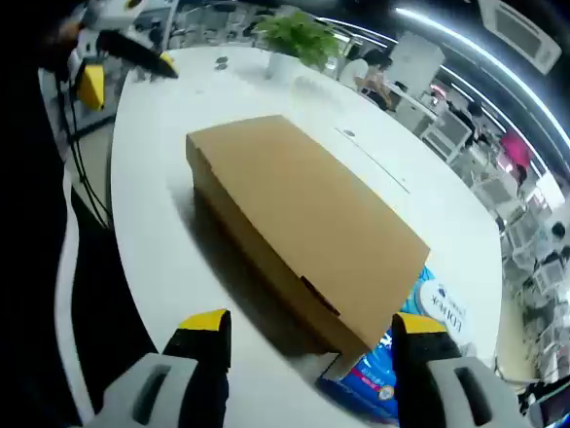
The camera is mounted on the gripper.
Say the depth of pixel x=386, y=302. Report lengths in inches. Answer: 5.9 inches
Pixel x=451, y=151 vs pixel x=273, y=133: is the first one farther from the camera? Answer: Yes
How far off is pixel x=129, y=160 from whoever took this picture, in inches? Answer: 12.6 inches
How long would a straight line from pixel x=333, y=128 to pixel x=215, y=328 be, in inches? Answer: 24.0 inches
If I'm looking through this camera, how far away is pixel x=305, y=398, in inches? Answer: 6.1 inches
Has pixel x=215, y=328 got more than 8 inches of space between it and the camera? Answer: No
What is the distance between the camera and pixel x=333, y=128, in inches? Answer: 22.6 inches
